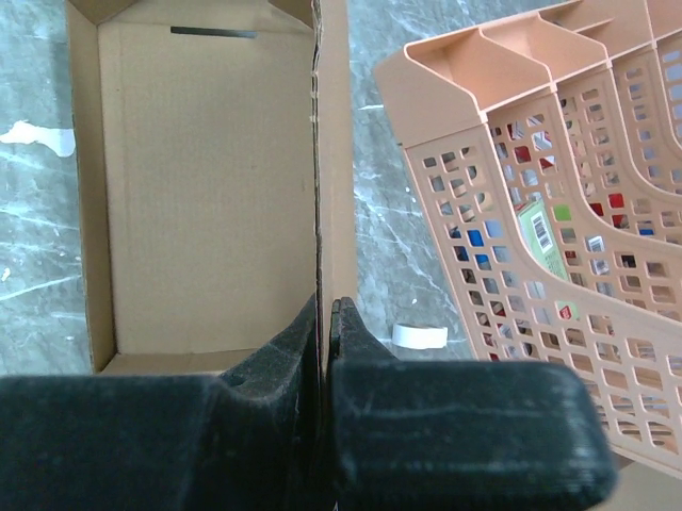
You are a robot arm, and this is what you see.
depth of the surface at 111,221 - 240 mm.
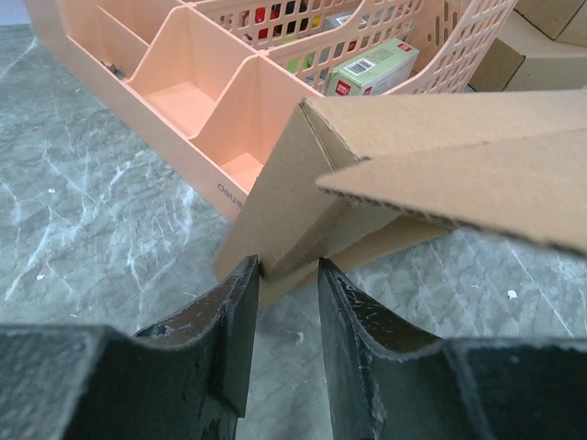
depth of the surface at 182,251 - 240 mm.
